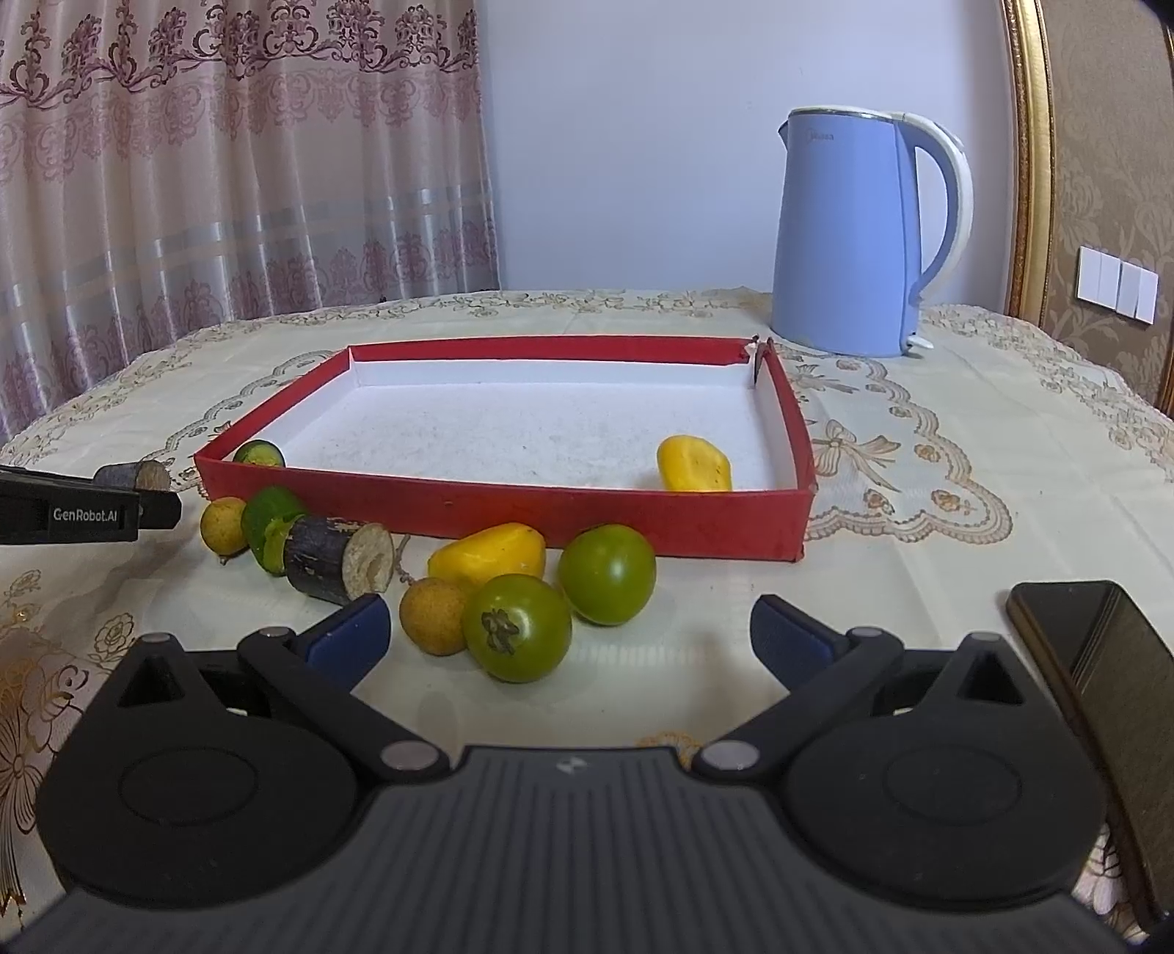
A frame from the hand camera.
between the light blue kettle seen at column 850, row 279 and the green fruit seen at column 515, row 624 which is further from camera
the light blue kettle
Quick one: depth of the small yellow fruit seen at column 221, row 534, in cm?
roughly 22.0 centimetres
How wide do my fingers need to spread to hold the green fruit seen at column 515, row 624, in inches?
roughly 1.3 inches
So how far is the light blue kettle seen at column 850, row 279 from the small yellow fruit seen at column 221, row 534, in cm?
roughly 49.6 centimetres
